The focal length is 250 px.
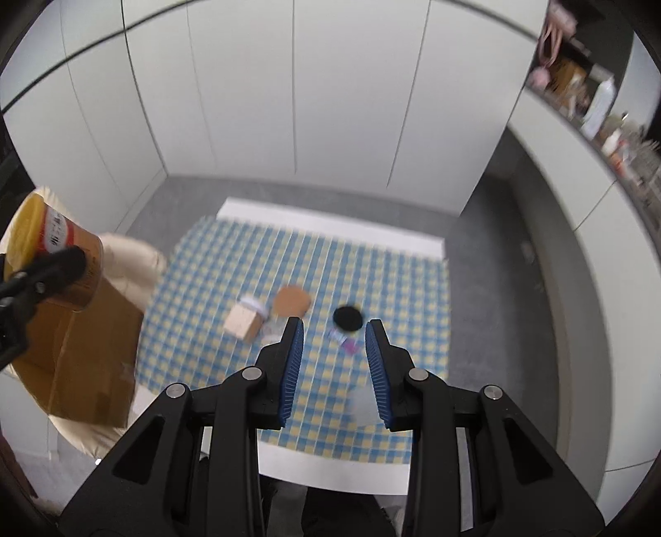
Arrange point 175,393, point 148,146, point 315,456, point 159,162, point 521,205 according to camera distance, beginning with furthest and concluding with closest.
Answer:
1. point 521,205
2. point 159,162
3. point 148,146
4. point 315,456
5. point 175,393

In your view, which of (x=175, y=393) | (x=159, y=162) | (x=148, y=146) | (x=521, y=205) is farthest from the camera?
(x=521, y=205)

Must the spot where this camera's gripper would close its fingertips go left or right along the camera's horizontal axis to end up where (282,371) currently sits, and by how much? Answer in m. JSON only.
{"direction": "left", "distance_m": 0.018}

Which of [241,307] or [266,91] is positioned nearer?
[241,307]

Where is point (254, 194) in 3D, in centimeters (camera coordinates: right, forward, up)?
(-40.2, 125.9, 34.5)

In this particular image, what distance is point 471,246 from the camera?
1.156 m

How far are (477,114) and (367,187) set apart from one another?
661 millimetres

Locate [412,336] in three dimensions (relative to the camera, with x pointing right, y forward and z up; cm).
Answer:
(14.8, 43.9, -13.9)

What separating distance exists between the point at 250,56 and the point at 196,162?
730mm

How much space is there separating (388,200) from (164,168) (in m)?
1.399

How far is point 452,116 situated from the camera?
0.834m

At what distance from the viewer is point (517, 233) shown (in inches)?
49.05

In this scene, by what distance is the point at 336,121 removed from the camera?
3.186ft

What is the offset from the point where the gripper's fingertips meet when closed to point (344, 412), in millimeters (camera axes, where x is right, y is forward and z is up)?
(19, 232, -210)

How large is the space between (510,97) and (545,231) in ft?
2.851

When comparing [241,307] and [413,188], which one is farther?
[413,188]

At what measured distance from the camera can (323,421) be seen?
35.2 cm

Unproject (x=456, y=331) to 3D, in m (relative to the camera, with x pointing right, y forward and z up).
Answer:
(0.503, 0.911, -0.286)

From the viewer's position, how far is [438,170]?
107.8 cm

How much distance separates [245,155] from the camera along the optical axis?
3.902 feet

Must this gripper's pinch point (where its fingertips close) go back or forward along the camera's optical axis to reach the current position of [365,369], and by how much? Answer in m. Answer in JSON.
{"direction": "forward", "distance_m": 0.274}

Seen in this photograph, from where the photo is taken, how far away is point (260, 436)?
0.328 meters

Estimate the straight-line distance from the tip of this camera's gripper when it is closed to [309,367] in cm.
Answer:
31.0

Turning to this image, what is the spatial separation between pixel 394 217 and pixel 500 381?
91.4 centimetres

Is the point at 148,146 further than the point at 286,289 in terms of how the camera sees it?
Yes

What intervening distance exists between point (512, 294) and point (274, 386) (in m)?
1.310

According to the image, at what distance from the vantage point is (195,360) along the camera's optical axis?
15.21 inches
